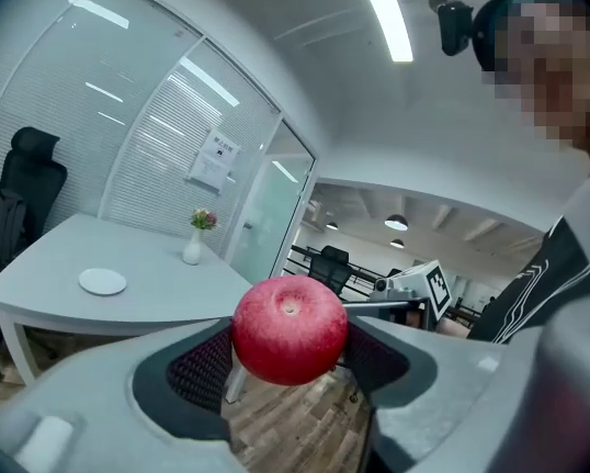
I need to know which of the paper notice @ (x=215, y=164) and the apple @ (x=290, y=328) is farther from the camera.
Answer:
the paper notice
Depth estimate for the surface at (x=262, y=243), please. (Unit: metres) Roughly is fine.
Answer:
about 2.15 meters
What's the depth to the surface at (x=245, y=361) (metres)? Roughly is fine.
Answer:
about 0.08 meters
If I'm looking through this camera, how far away is the surface at (x=182, y=113) (metres)? Roughly is fine.
Answer:
about 0.96 meters
Tell me how far into the scene the surface at (x=394, y=200) sits, measured from the camera. (Unit: metres) Roughly is fine.
Answer:
about 4.88 meters
hey which is further back, the surface at (x=173, y=225) or the surface at (x=372, y=259)
Answer:
the surface at (x=372, y=259)
